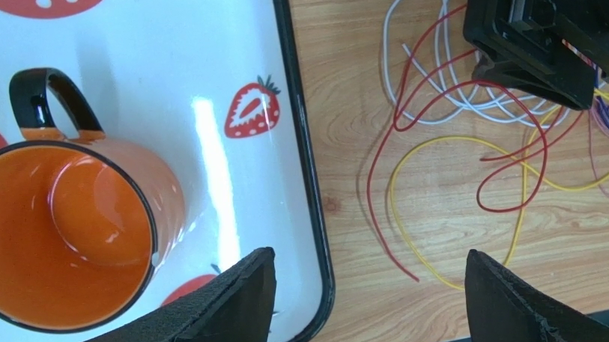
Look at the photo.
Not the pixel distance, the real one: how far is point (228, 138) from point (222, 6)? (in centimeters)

roughly 8 cm

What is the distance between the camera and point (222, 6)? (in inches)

roughly 12 in

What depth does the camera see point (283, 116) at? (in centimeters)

roughly 31 cm

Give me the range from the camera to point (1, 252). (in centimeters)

roughly 26 cm

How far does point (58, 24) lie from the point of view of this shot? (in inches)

roughly 12 in

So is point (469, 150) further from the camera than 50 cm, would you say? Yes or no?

no

